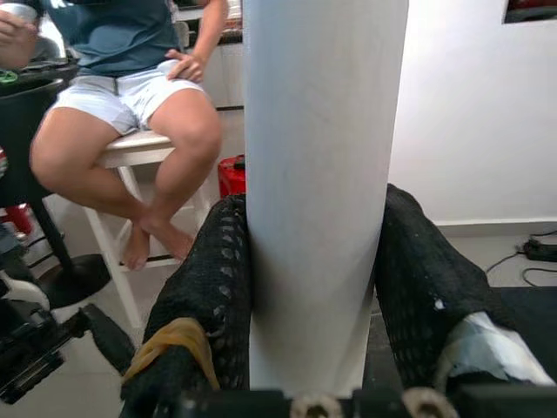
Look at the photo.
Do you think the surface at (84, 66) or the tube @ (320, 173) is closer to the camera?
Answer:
The tube @ (320, 173).
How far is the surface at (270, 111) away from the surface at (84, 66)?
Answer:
Around 1092 millimetres.
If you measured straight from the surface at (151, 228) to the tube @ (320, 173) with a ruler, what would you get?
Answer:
Around 1044 millimetres.
